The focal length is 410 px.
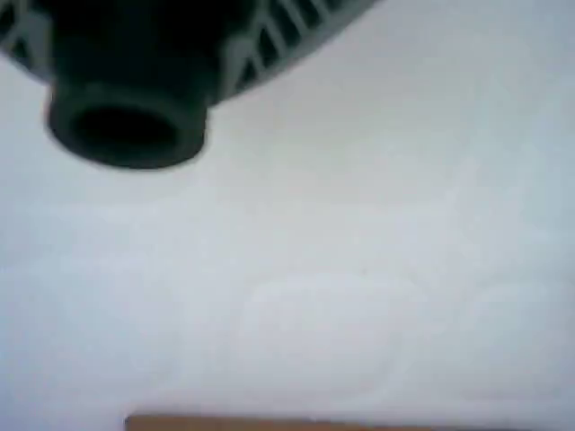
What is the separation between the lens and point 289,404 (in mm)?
172

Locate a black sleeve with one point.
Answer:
[125, 121]

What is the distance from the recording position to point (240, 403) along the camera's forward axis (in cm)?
17.2

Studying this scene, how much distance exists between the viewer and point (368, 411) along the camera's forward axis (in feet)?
0.559

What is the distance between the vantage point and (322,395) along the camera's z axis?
172mm

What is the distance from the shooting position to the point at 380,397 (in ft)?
0.560
